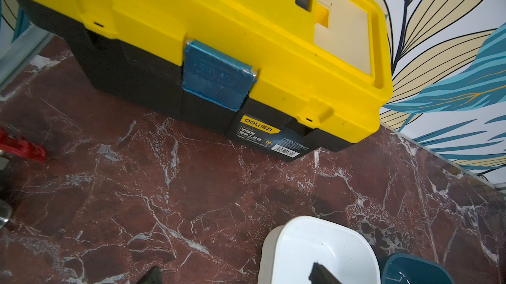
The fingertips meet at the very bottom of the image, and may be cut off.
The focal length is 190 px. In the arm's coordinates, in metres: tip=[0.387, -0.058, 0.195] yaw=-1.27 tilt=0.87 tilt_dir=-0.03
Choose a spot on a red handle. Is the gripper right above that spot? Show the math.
Red handle: at (23, 149)
Where the gripper would land: (189, 250)
Offset right in the image ≈ -0.177 m
Offset up in the image ≈ 0.096 m
Image right, in the arm's axes = (cos(yaw), sin(yaw)) = (cos(-1.27), sin(-1.27)) = (0.296, -0.955)
Image up, in the arm's axes = (-sin(yaw), cos(yaw)) = (0.955, 0.296)
Move = offset right · image right + offset up · image up = -0.177 · (0.296, -0.955) + 0.096 · (0.955, 0.296) = (0.039, 0.197) m
Target = tip + move = (0.387, -0.058) + (0.039, 0.197) = (0.426, 0.139) m
Distance to move = √(0.039² + 0.197²) = 0.201 m
Lined up (within 0.02 m)? 0.201 ≥ 0.02, so no
